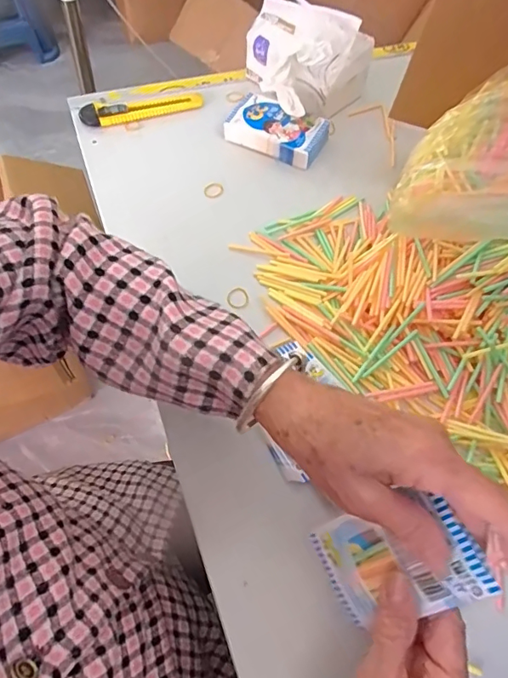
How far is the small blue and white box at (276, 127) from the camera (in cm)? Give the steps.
Endpoints: (230, 113), (323, 147)
Actual size ≈ 11.5 cm
Size in the image = √((323 - 230)² + (147 - 113)²) = 99 px
Focal length ≈ 480 px
Distance from the camera = focal length × actual size / size in the image = 480 × 11.5 / 99 = 55.8 cm
